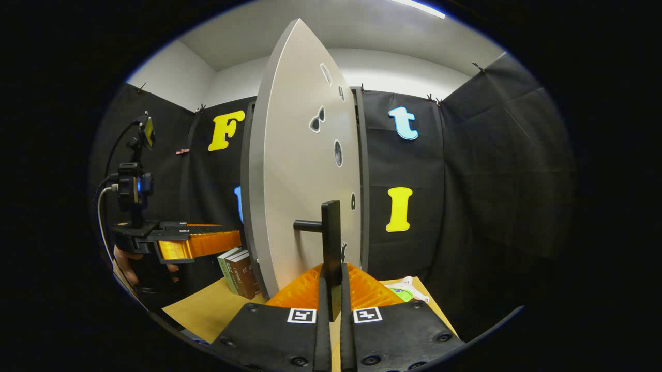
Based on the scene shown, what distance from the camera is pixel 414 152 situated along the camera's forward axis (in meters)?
0.88

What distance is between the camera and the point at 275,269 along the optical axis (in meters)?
0.11

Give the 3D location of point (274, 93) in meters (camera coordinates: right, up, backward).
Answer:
(-0.050, 0.095, -0.114)

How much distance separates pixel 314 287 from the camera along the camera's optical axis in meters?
0.10

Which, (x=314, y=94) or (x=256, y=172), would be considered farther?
(x=314, y=94)

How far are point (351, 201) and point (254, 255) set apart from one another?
351 mm

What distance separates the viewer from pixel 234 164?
876 millimetres

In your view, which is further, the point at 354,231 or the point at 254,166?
the point at 354,231

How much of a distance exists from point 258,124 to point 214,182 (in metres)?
1.03

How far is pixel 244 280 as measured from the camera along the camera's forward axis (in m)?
0.57

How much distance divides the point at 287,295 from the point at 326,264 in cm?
4.3

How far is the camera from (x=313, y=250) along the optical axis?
0.17 m

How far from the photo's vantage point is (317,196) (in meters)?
0.19

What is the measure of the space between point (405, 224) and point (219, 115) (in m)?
1.52

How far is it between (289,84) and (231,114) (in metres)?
1.11

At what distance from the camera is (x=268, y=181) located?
114mm

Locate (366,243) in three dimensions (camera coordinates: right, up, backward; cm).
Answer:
(9.2, -16.5, -42.0)

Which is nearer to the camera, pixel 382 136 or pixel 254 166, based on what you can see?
pixel 254 166

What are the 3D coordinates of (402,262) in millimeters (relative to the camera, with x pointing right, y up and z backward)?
(446, -522, -896)

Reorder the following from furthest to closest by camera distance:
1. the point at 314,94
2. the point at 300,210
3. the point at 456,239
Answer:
the point at 456,239
the point at 314,94
the point at 300,210

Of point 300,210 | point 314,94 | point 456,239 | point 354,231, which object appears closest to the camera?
point 300,210

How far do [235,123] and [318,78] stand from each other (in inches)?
38.54

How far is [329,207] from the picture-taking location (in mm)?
124
